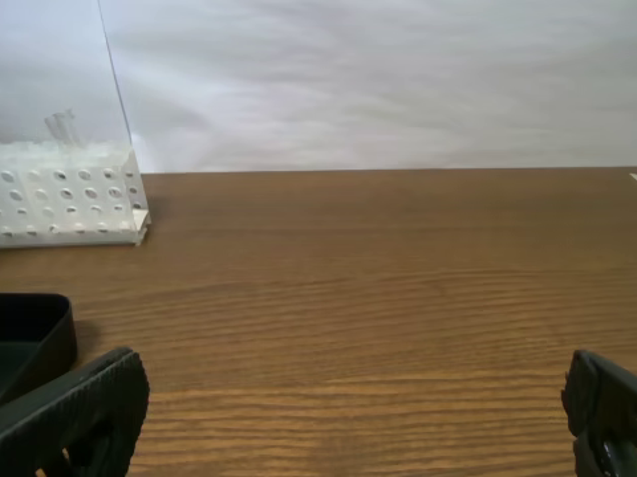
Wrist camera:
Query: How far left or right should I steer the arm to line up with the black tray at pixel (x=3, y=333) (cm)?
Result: 26.7 cm left.
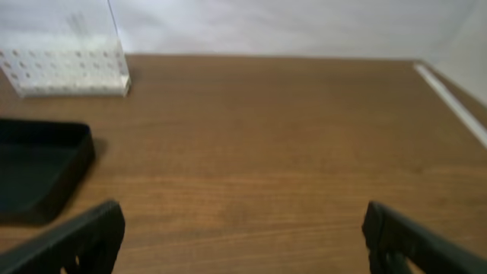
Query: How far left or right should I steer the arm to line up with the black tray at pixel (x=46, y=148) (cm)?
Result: 27.7 cm left.
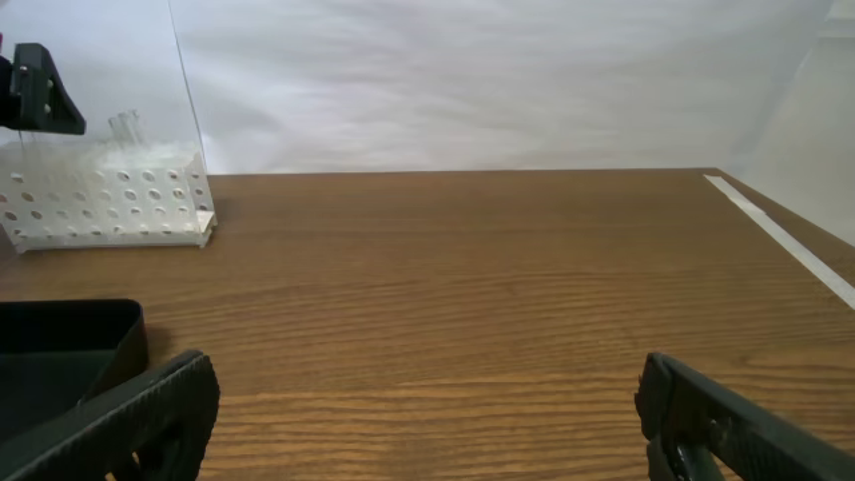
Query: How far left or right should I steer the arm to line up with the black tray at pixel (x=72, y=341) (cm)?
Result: 26.6 cm left.
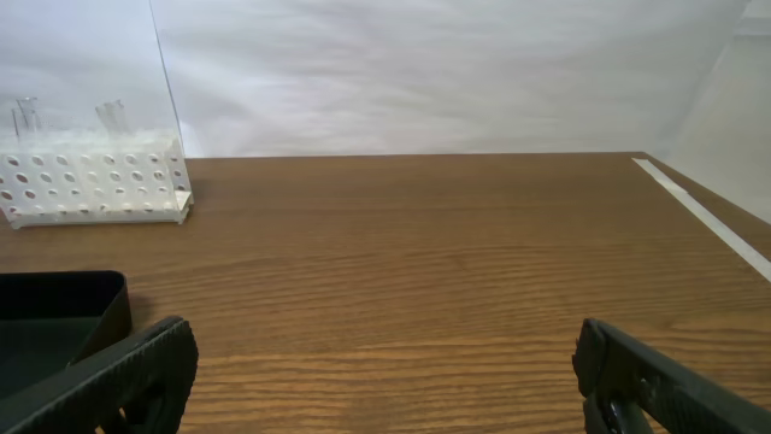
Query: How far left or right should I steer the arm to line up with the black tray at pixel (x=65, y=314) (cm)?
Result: 26.6 cm left.
